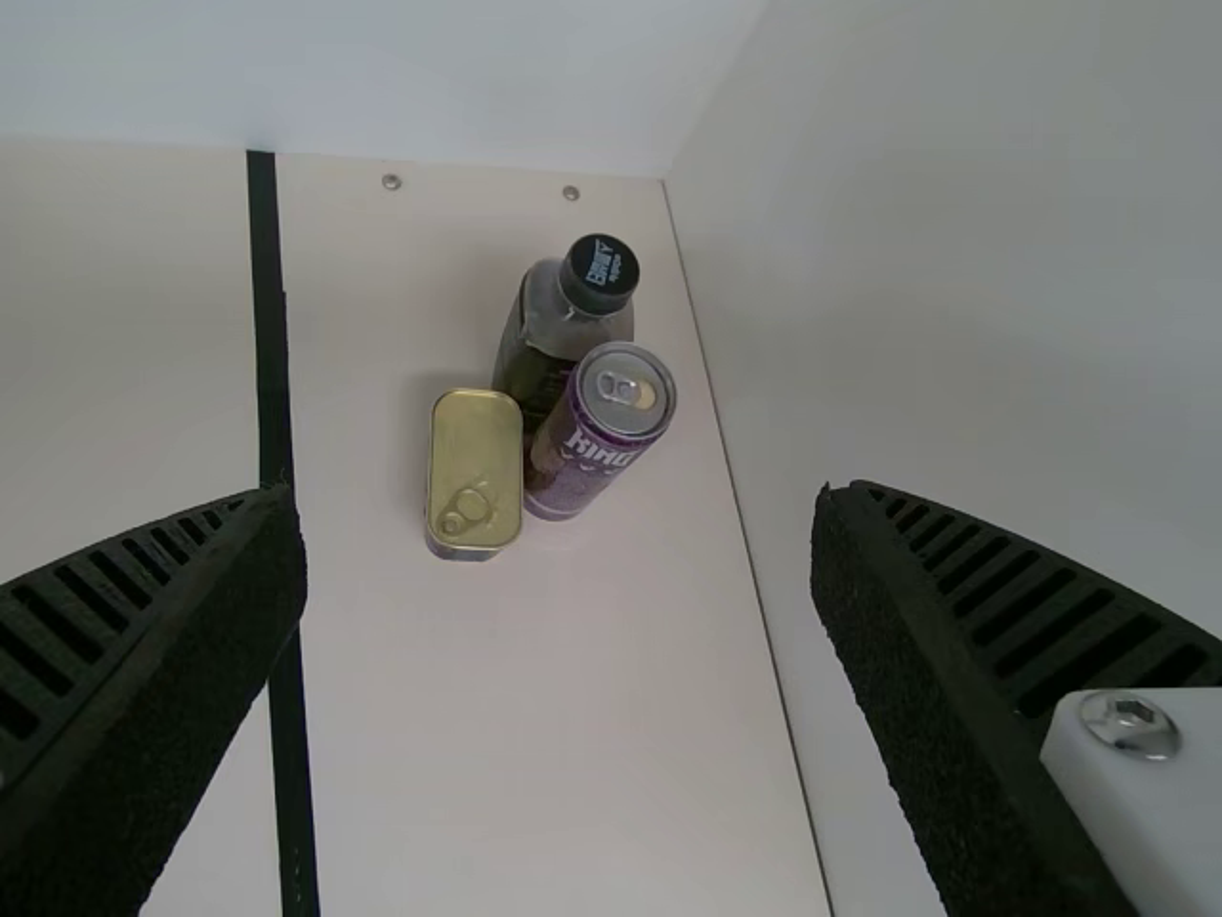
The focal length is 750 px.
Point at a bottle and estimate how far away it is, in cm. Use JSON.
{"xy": [575, 300], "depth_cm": 39.1}
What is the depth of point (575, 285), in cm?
38.3
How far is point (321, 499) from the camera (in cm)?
46.2
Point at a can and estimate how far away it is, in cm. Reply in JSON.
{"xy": [613, 411], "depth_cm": 37.5}
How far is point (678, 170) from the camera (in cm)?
61.6
